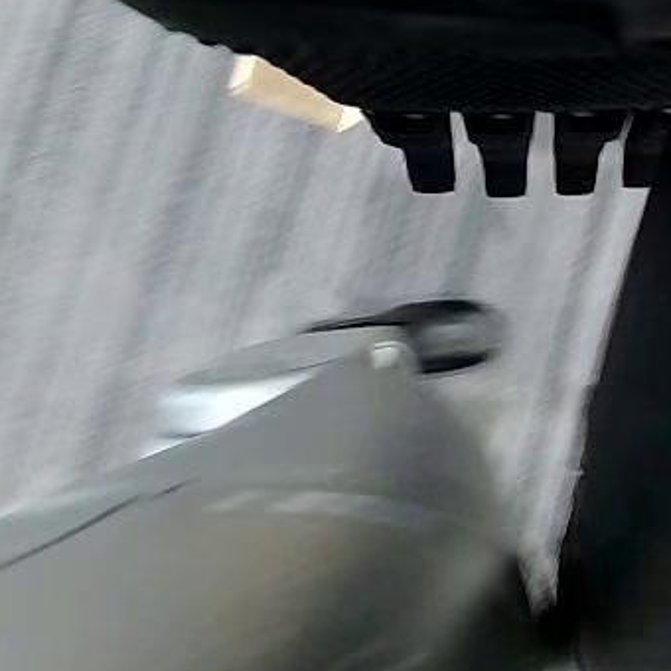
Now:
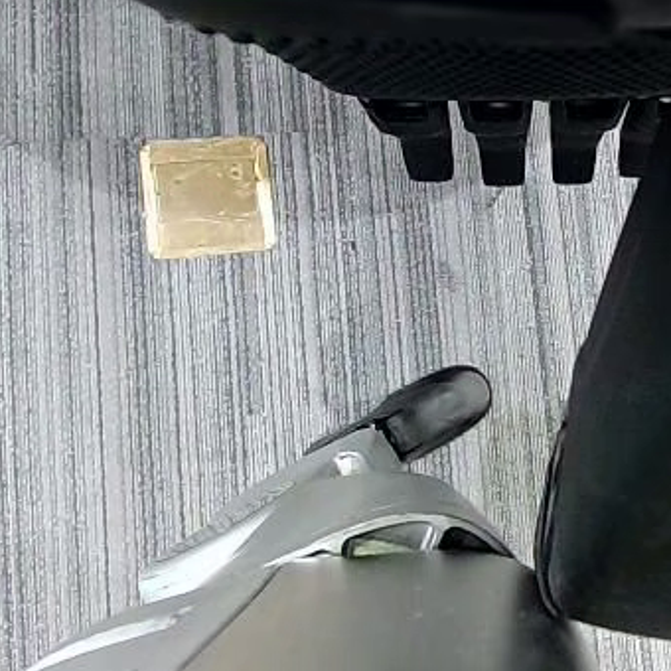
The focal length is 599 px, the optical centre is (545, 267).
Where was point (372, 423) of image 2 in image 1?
[381, 323]
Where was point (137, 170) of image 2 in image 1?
hidden
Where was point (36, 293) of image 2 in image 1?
[111, 81]
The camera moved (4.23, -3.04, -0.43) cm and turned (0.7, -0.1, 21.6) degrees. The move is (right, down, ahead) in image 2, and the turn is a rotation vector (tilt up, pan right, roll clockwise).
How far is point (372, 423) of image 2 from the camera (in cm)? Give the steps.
Same point in image 1: (381, 323)
Lens distortion: small
Without the rotation = (381, 323) rotated by (-0.7, 0.1, -21.6) degrees = (415, 387)
Parallax in x = 415 − 372 = 43 px
Pixels from centre = 415 − 545 = -130 px
Depth = (focal length × move right − pixels from centre × move ahead) ÷ parallax = (599 × 4.23 − (-130) × (-0.43)) ÷ 43 = (2533.77 − 55.9) ÷ 43 = 2477.87 ÷ 43 = 57.6 cm
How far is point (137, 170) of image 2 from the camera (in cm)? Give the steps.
Same point in image 1: hidden, so can't triangulate
Depth by eye ≈ 59.1 cm
